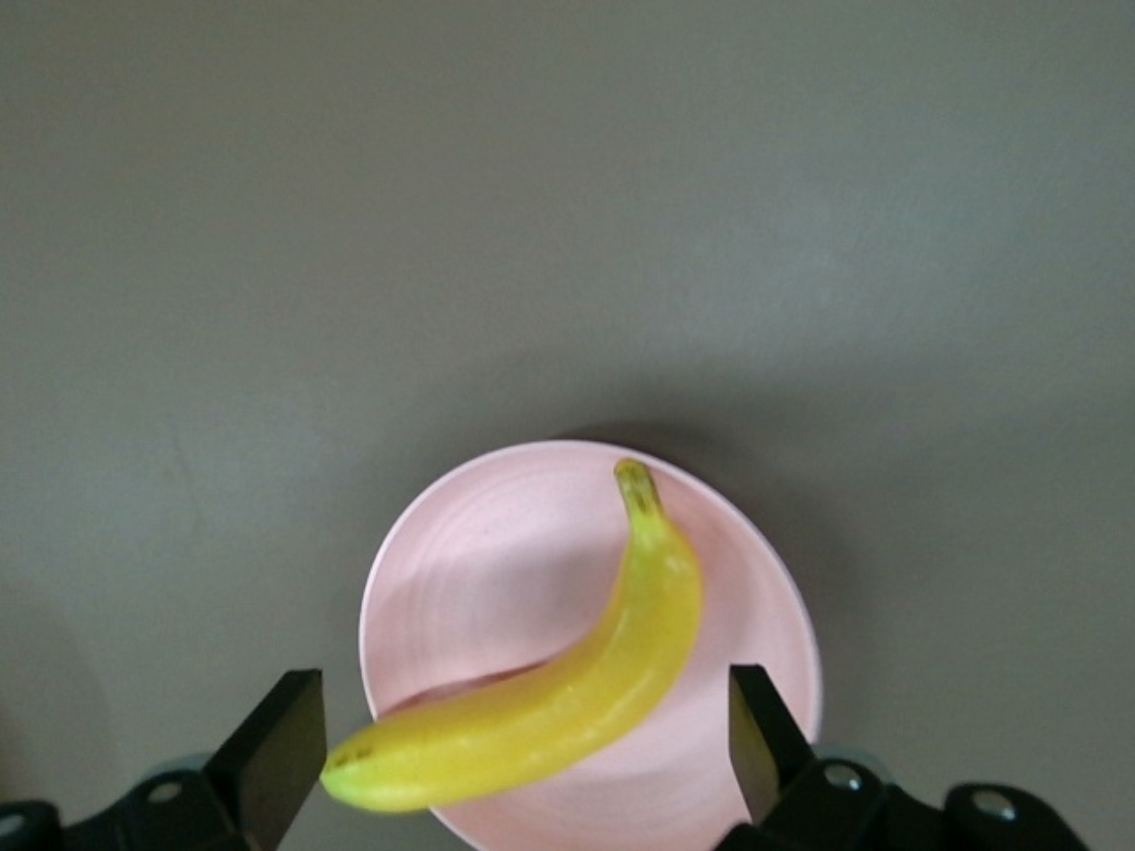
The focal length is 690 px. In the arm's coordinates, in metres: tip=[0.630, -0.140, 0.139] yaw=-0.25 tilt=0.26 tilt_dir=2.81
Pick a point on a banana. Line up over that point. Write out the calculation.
Banana: pixel (506, 734)
Where the gripper would land: (623, 537)
Error right in the image ≈ -0.043 m
Error up in the image ≈ -0.075 m
Image right, in the arm's axes = (cos(yaw), sin(yaw)) = (cos(-0.25), sin(-0.25)) = (0.969, -0.247)
Image up, in the arm's axes = (-sin(yaw), cos(yaw)) = (0.247, 0.969)
Move = error right × image right + error up × image up = -0.043 × (0.969, -0.247) + (-0.075) × (0.247, 0.969) = (-0.060, -0.062) m
Target = tip + move = (0.630, -0.140) + (-0.060, -0.062) = (0.570, -0.202) m
Distance to move = √((-0.060)² + (-0.062)²) = 0.086 m
Lined up before moving (within 0.02 m)? 0.086 ≥ 0.02, so no
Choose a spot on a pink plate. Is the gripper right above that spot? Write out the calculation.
Pink plate: pixel (493, 568)
Where the gripper would land: (623, 537)
Error right in the image ≈ -0.060 m
Error up in the image ≈ -0.017 m
Image right, in the arm's axes = (cos(yaw), sin(yaw)) = (cos(-0.25), sin(-0.25)) = (0.969, -0.247)
Image up, in the arm's axes = (-sin(yaw), cos(yaw)) = (0.247, 0.969)
Move = error right × image right + error up × image up = -0.060 × (0.969, -0.247) + (-0.017) × (0.247, 0.969) = (-0.062, -0.002) m
Target = tip + move = (0.630, -0.140) + (-0.062, -0.002) = (0.568, -0.142) m
Distance to move = √((-0.062)² + (-0.002)²) = 0.062 m
Lined up (within 0.02 m)? 0.062 ≥ 0.02, so no
